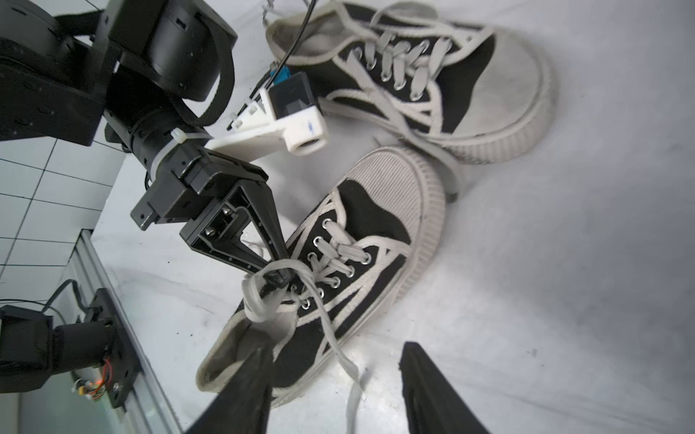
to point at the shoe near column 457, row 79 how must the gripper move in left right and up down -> 3.3 inches right, then 3.7 inches up
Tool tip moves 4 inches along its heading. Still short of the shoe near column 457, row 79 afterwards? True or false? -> True
